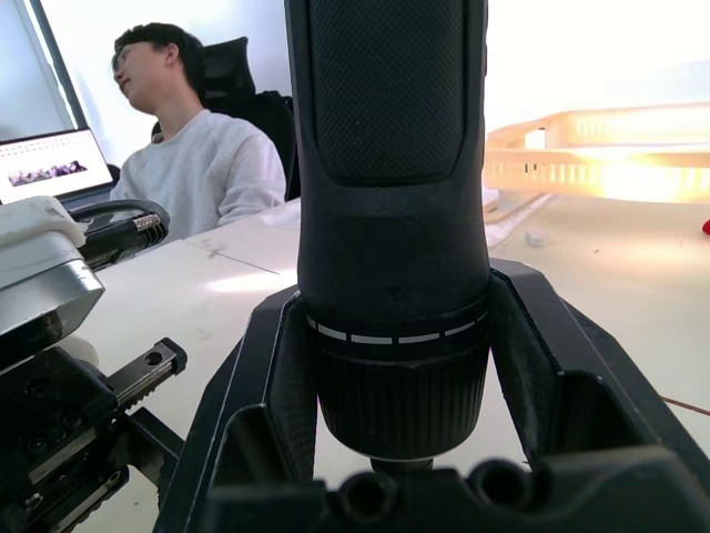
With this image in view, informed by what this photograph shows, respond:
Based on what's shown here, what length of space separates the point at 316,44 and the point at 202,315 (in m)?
0.369

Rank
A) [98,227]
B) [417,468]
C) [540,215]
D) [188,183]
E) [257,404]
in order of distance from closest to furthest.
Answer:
[257,404]
[417,468]
[98,227]
[540,215]
[188,183]

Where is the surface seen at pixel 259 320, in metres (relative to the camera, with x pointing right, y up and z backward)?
(-0.017, -0.010, -0.079)

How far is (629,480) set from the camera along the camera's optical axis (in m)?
0.048

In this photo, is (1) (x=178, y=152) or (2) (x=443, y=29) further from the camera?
(1) (x=178, y=152)

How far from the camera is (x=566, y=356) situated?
0.061 meters

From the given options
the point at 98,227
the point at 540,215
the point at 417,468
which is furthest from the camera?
the point at 540,215

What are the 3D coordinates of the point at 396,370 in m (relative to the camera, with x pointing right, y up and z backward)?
(0.007, -0.019, -0.077)

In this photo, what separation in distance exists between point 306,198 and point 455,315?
0.033m

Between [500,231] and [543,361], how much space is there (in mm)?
408

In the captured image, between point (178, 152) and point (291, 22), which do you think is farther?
point (178, 152)

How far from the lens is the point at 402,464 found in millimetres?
89

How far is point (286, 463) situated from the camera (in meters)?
0.065

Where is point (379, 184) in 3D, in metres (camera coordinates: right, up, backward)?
(0.004, 0.012, -0.069)

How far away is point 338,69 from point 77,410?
0.405 feet

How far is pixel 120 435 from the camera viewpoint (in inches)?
5.59

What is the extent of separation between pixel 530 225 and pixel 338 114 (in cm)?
44.0

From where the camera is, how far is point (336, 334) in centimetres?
7.9

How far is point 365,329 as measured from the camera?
0.076m

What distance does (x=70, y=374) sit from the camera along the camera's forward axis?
13.0cm

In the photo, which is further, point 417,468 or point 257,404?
point 417,468

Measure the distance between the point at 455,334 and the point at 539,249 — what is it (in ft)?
1.251

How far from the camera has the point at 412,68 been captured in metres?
0.064
